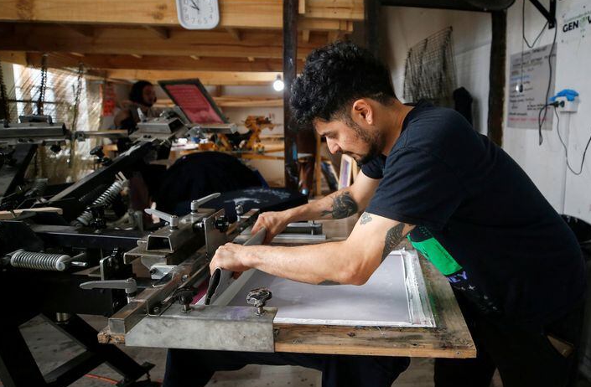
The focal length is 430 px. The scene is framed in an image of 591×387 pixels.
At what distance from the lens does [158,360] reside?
234 cm

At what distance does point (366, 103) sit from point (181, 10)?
6.74ft

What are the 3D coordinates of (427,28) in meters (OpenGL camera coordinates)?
(1.18, 1.47, -3.80)

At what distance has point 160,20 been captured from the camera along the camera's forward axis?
2.72m

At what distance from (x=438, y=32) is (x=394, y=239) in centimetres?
309

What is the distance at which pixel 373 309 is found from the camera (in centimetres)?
99

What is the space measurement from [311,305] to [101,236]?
659 mm

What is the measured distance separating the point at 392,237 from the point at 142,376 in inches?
70.0

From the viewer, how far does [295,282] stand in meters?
1.20

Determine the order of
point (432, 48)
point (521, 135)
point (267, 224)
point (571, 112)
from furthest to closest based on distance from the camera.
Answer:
1. point (432, 48)
2. point (521, 135)
3. point (571, 112)
4. point (267, 224)

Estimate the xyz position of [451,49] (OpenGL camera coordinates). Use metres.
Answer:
(1.18, 1.08, -3.21)

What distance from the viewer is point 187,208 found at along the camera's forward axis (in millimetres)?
2072

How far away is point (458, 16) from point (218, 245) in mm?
2749

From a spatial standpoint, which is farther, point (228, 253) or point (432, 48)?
point (432, 48)

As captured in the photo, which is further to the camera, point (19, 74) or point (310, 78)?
point (19, 74)

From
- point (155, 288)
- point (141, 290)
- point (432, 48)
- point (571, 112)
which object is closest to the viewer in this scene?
point (155, 288)

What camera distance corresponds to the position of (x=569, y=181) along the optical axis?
206 centimetres

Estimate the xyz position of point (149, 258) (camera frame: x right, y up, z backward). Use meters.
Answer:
(-0.37, -0.17, -1.09)

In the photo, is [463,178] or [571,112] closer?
[463,178]

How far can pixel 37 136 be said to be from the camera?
1669 millimetres

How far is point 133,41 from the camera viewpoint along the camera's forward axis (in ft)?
12.4

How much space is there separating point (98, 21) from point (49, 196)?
1.50m

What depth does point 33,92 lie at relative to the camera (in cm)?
423
